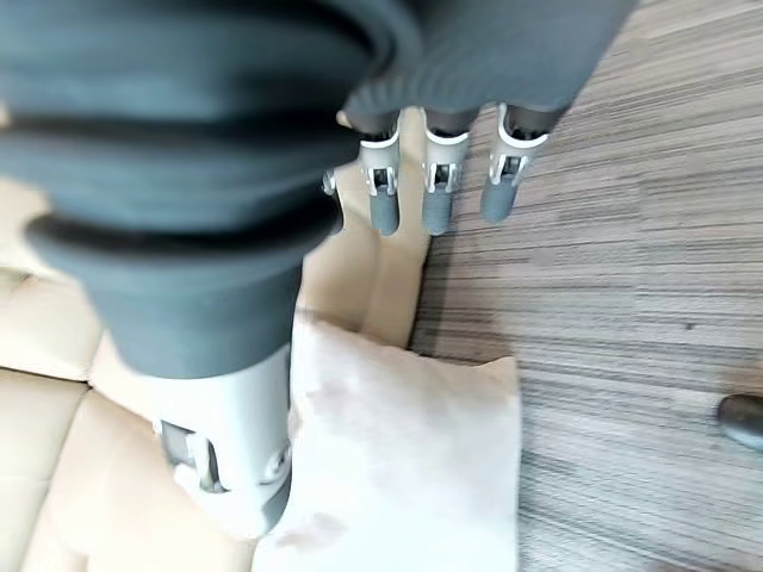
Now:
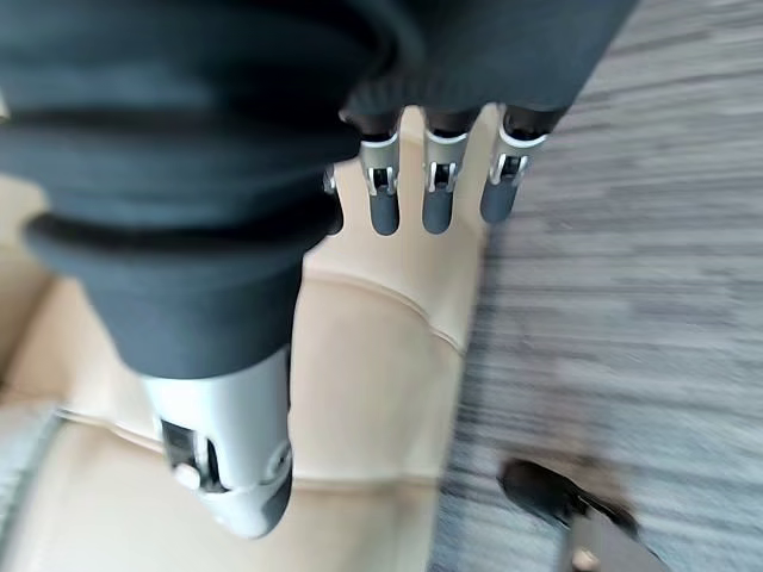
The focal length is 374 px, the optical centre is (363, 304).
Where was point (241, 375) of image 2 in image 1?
on the gripper
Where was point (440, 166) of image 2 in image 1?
on the gripper
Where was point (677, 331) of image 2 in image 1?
[602, 219]
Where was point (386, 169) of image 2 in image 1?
on the gripper
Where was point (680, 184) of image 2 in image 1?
[617, 90]
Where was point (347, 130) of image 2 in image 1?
on the gripper
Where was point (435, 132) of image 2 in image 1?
on the gripper
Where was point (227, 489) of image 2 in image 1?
on the gripper
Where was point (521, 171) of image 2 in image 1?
on the gripper
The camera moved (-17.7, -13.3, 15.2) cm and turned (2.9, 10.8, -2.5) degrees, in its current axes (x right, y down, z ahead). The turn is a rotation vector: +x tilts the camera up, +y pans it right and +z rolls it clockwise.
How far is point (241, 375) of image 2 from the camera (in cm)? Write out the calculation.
In image 1: it moves with the camera, so can't triangulate
Depth ≈ 7.4 cm
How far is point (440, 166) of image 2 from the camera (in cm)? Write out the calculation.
In image 1: it moves with the camera, so can't triangulate
Depth ≈ 14.8 cm
